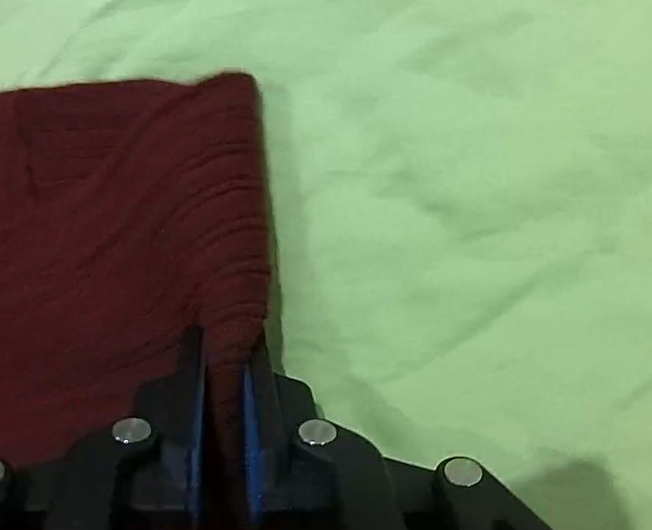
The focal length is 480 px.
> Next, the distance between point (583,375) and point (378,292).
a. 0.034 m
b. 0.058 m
b. 0.058 m
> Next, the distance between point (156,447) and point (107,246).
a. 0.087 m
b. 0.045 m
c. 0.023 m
a. 0.087 m
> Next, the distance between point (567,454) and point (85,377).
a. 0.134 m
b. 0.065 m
a. 0.134 m
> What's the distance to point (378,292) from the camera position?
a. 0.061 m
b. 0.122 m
b. 0.122 m
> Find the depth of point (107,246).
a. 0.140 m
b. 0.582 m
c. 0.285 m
a. 0.140 m
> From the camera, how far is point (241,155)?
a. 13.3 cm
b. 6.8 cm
a. 13.3 cm
